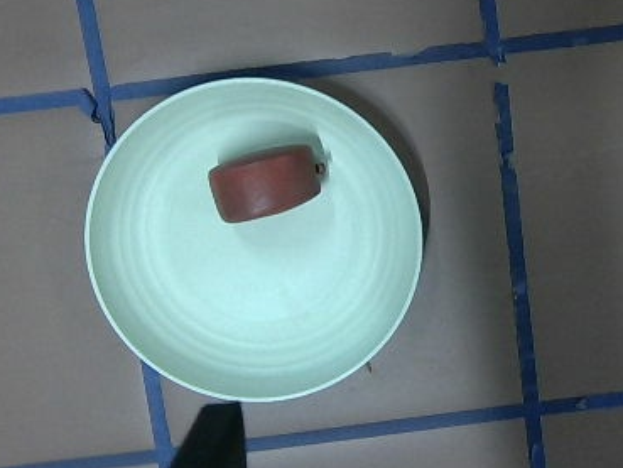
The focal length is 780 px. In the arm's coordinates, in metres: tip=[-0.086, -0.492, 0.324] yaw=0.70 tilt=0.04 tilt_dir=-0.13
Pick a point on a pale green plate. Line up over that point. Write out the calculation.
Pale green plate: at (265, 310)
Where the gripper would land: (423, 158)
Error right in the picture ≈ -0.101 m
Error up in the picture ≈ -0.097 m
Picture right, in the arm's axes = (cos(yaw), sin(yaw)) = (cos(0.70), sin(0.70)) = (0.765, 0.644)
Picture up, in the arm's axes = (-sin(yaw), cos(yaw)) = (-0.644, 0.765)
Move = error right × picture right + error up × picture up = -0.101 × (0.765, 0.644) + (-0.097) × (-0.644, 0.765) = (-0.015, -0.139) m
Goal = tip + move = (-0.086, -0.492) + (-0.015, -0.139) = (-0.101, -0.631) m
Distance to move = √((-0.015)² + (-0.139)²) = 0.140 m
Lined up before the move (within 0.02 m)? 0.140 ≥ 0.02, so no
